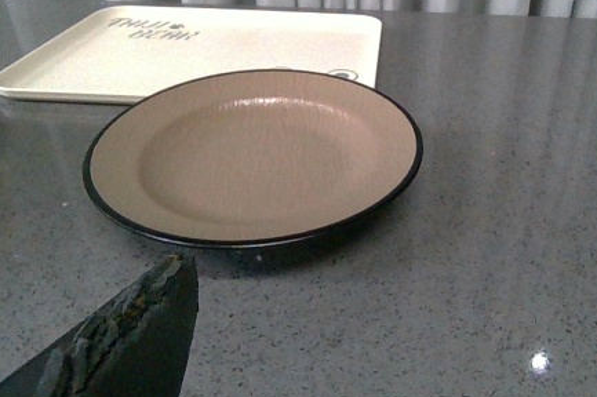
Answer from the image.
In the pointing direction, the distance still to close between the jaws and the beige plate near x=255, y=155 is 27cm.
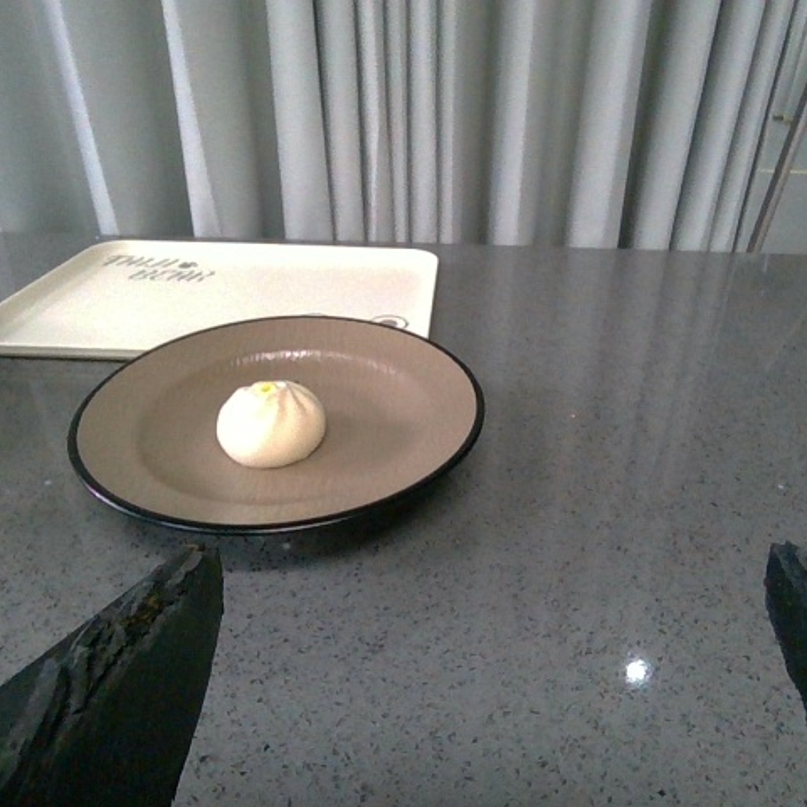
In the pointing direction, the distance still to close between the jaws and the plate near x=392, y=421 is 26cm.
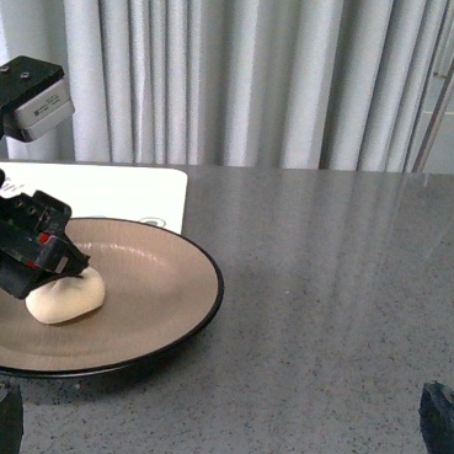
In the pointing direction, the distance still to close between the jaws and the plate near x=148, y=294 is 26cm.
